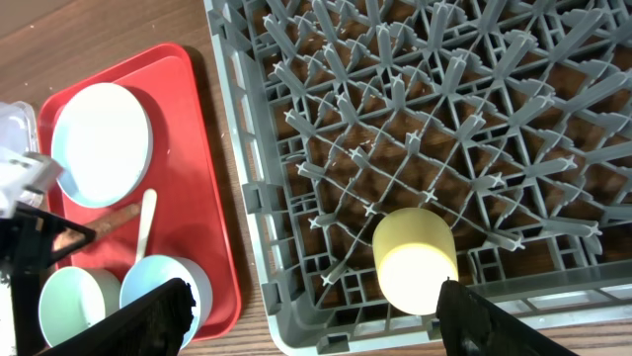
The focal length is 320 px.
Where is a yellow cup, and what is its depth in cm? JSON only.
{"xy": [413, 240], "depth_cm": 23.2}
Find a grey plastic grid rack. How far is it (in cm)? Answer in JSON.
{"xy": [444, 107], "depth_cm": 34.9}
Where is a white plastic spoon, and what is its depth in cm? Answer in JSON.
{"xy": [150, 196], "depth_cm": 45.1}
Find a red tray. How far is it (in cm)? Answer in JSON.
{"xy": [190, 235], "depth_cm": 43.4}
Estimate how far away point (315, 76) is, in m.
0.39
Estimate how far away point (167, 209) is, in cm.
44.7
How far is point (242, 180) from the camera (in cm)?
30.9
